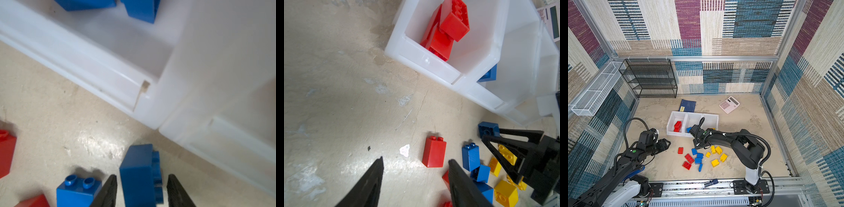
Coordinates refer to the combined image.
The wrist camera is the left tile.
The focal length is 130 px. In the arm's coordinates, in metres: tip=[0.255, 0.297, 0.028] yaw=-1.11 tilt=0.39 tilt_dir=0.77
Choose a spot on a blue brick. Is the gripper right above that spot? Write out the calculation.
Blue brick: pixel (139, 181)
Where the gripper would land: (141, 184)
Gap right in the picture ≈ 0.001 m
Gap up in the picture ≈ 0.012 m
Picture right, in the arm's axes = (cos(yaw), sin(yaw)) = (cos(-1.11), sin(-1.11)) = (0.445, -0.896)
Picture up, in the arm's axes = (-sin(yaw), cos(yaw)) = (0.896, 0.445)
Move = gap right × picture right + gap up × picture up = 0.001 × (0.445, -0.896) + 0.012 × (0.896, 0.445) = (0.011, 0.004) m
New position = tip + move = (0.255, 0.297) + (0.011, 0.004) = (0.266, 0.301) m
Length of the move = √(0.011² + 0.004²) = 0.012 m
Lined up (within 0.02 m)? 0.012 < 0.02, so yes
